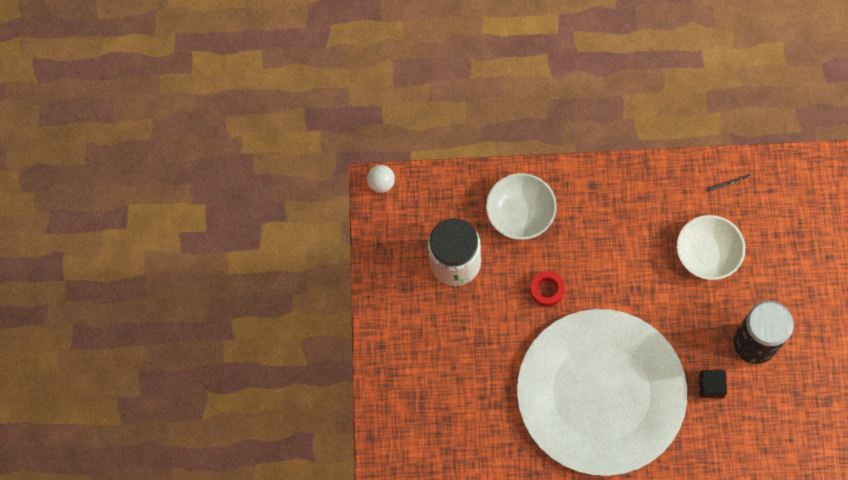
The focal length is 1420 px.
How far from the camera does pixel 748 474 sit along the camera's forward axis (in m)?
2.06

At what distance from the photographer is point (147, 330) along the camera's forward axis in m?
3.08

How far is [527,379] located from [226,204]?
4.092ft

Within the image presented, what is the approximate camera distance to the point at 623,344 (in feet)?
6.96

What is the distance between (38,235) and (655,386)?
63.74 inches

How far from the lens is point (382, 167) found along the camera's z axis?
219.2cm

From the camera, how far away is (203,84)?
10.684ft

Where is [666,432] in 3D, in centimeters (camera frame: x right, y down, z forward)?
(35.4, 28.1, 207.1)

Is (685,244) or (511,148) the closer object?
(685,244)

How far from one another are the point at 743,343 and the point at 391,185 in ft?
1.91

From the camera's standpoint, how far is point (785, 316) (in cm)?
200.5

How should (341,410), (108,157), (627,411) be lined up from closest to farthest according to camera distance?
1. (627,411)
2. (341,410)
3. (108,157)

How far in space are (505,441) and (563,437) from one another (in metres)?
0.09

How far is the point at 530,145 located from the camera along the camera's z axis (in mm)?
3174

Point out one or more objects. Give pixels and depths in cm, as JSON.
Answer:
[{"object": "ball", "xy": [380, 178], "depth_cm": 218.3}, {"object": "block", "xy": [712, 384], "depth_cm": 206.8}]

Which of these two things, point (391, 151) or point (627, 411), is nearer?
point (627, 411)

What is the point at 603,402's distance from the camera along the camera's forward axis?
82.61 inches

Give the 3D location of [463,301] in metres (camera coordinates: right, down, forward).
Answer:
(0.060, 0.094, 2.160)
